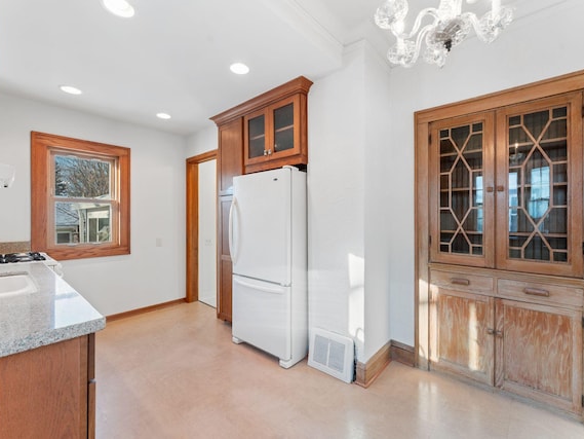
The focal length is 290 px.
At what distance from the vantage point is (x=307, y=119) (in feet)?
8.47

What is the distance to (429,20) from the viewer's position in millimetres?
2134

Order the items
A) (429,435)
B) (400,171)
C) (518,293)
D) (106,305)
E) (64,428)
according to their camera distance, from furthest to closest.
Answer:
1. (106,305)
2. (400,171)
3. (518,293)
4. (429,435)
5. (64,428)

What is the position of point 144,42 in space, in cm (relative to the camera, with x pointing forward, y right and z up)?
(198, -103, 122)

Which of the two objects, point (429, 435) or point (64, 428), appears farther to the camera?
point (429, 435)

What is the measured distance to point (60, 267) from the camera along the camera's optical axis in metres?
2.45

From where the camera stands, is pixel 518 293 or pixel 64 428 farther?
pixel 518 293

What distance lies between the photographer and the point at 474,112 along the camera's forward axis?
2249mm

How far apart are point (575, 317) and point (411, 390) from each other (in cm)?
117

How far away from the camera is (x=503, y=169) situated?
7.05ft

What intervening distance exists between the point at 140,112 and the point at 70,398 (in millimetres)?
3082

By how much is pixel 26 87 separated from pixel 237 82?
200 cm

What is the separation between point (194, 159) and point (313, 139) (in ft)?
7.36

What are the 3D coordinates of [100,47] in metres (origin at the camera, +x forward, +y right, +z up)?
(2.03, -1.37, 1.22)

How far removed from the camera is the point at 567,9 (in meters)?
1.88

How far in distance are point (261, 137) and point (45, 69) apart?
6.02ft

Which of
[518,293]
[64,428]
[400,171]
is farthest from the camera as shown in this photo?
[400,171]

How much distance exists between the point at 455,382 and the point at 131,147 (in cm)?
424

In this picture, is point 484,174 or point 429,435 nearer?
point 429,435

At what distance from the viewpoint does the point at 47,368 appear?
0.97 metres

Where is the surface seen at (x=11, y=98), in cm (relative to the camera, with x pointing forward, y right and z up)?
(282, -279, 121)

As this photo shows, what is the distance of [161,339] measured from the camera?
3.00 metres

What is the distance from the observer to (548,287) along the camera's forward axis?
1.97m
